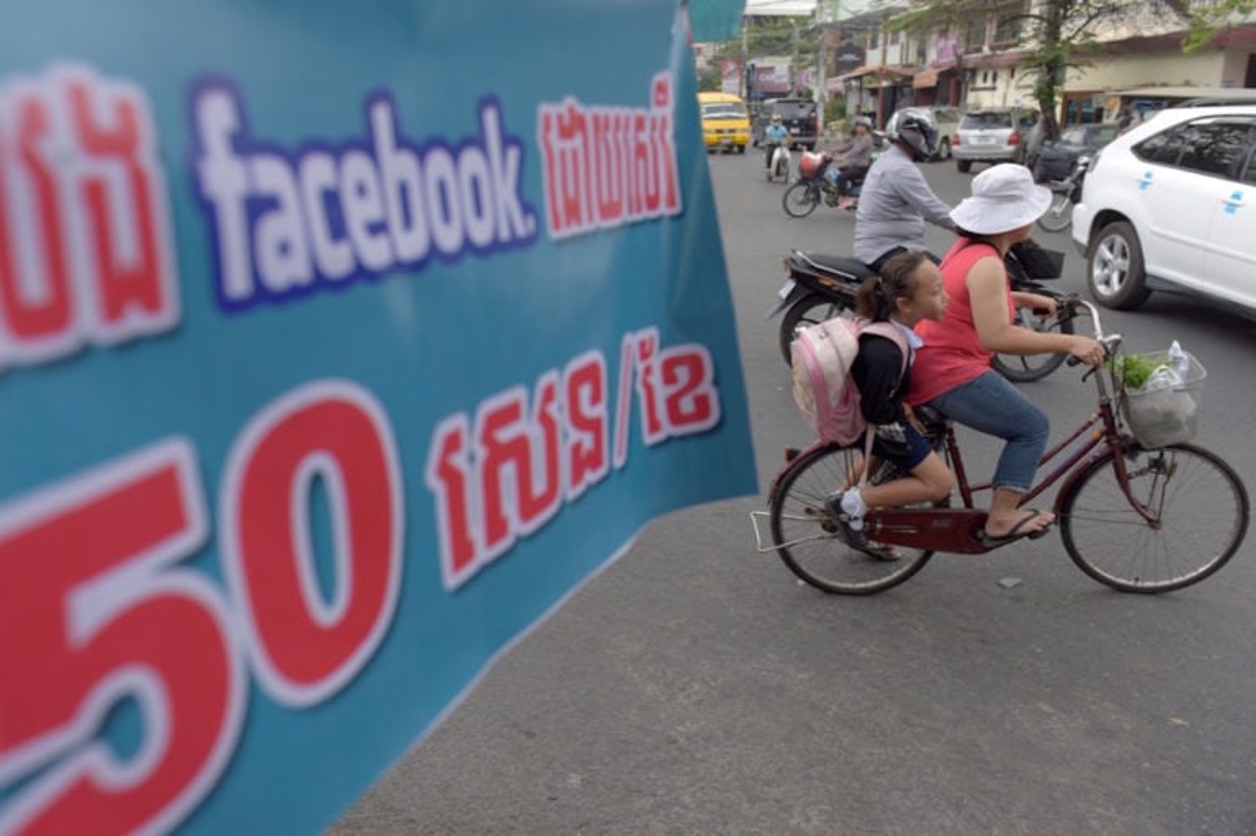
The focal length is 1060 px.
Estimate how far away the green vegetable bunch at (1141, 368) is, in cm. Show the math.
Edges: (1112, 363), (1164, 364)
Real size: about 17.5 cm
Size in the image = sqrt((1164 - 1112)^2 + (364 - 363)^2) = 52 px
Distance from the camera = focal length * real size / size in the image = 1060 * 17.5 / 52 = 356.7 cm
